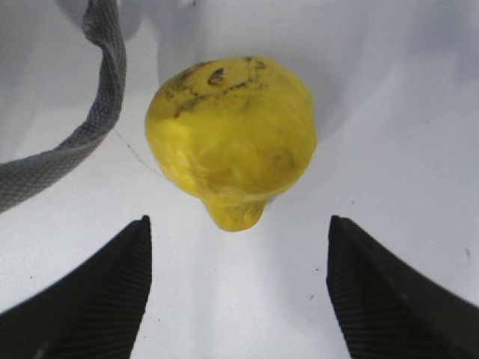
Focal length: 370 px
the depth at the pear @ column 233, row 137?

0.132 m.

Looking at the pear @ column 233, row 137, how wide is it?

0.066 m.

